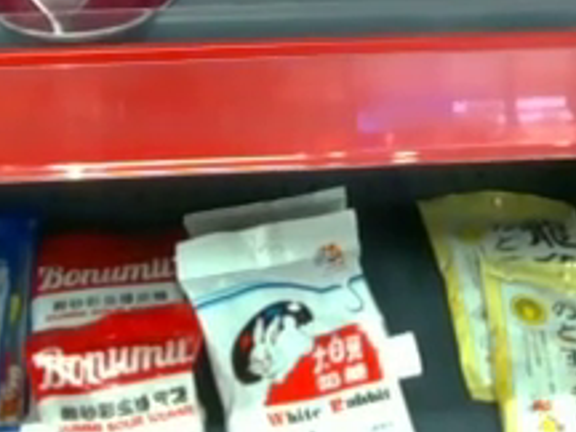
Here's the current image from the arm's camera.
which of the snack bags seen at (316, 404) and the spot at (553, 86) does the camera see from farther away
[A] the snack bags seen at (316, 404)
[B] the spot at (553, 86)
A
